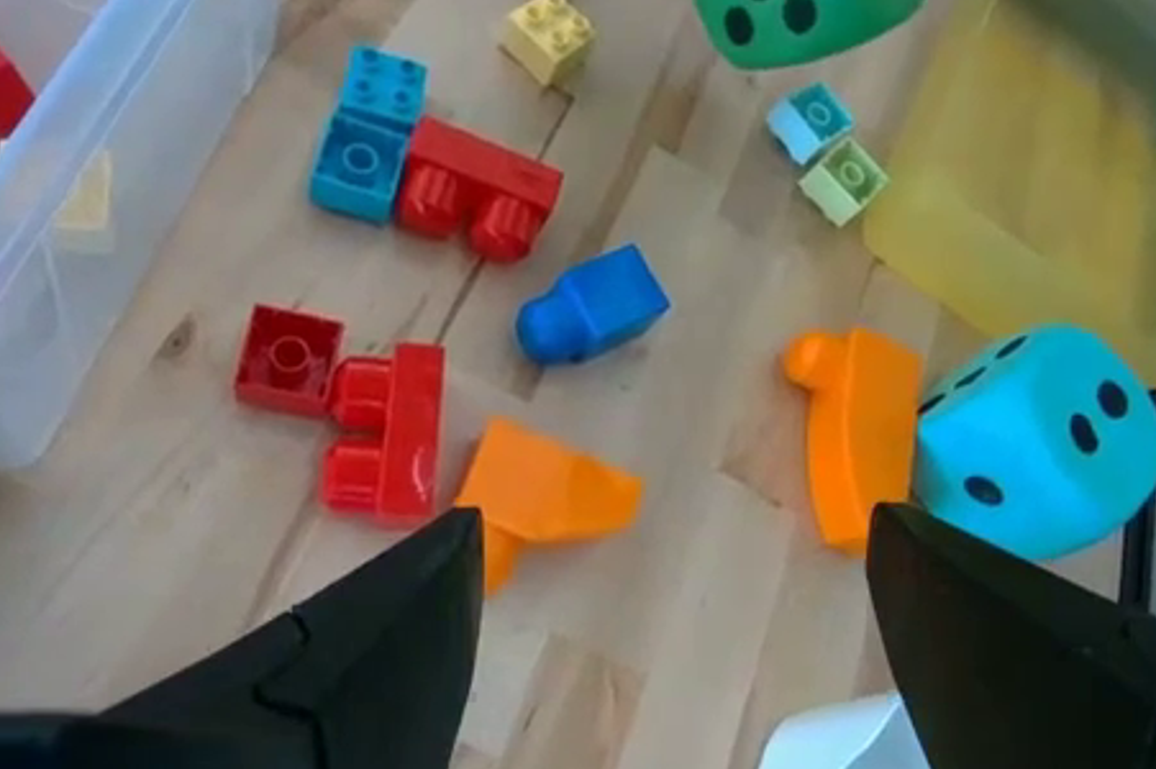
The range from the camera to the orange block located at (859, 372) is 15 inches.
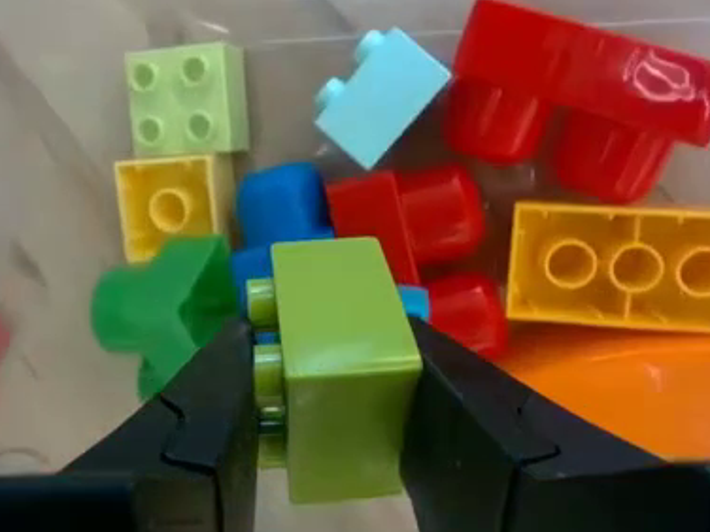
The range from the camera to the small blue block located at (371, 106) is 6 inches.
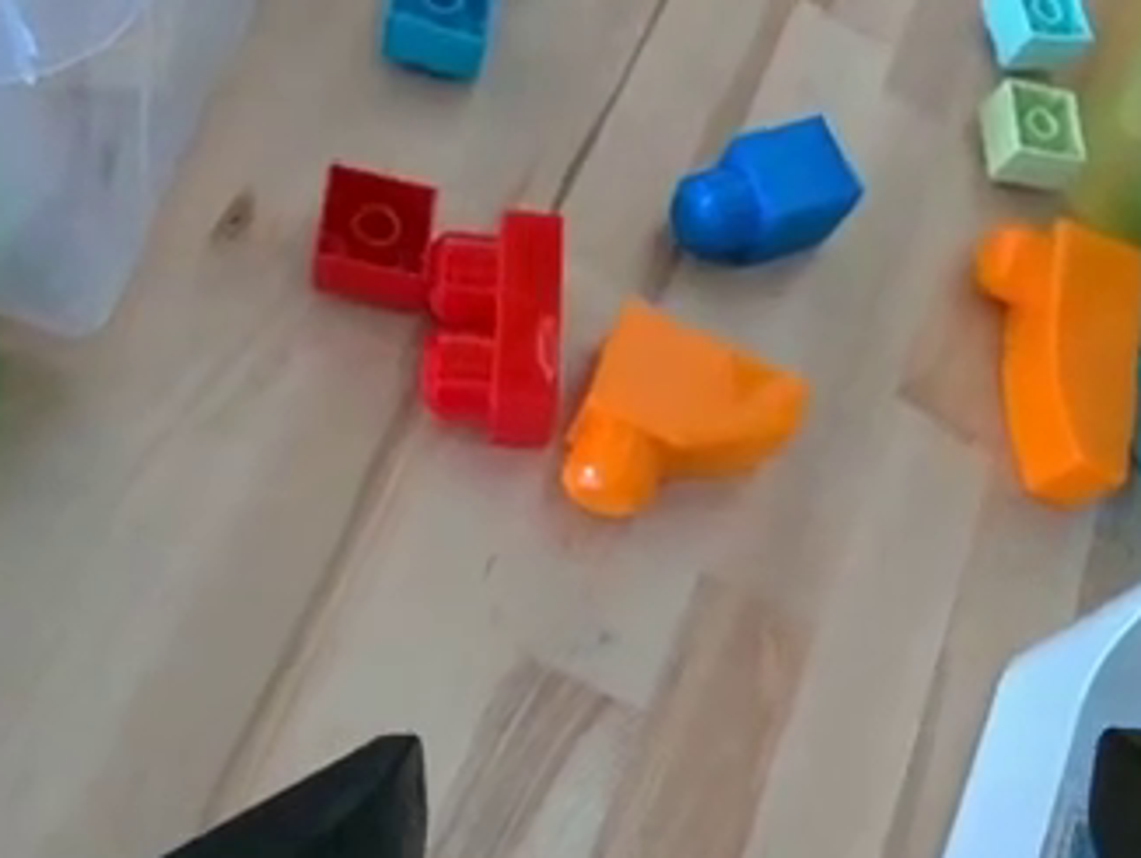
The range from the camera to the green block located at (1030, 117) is 17 inches.
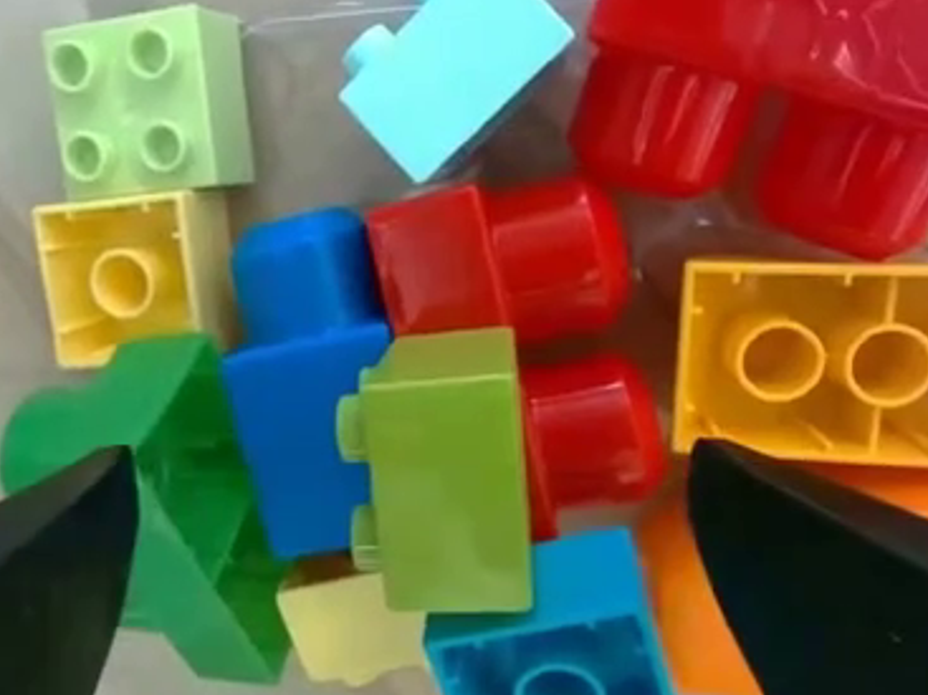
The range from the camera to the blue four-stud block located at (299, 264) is 6 inches.
